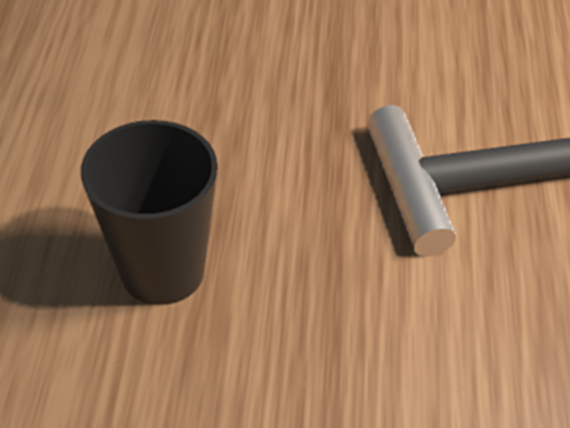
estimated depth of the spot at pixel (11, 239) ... 55.8cm
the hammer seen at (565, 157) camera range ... 58.9cm
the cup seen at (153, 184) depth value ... 52.7cm
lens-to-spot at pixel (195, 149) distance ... 49.9cm
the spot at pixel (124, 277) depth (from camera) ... 51.7cm
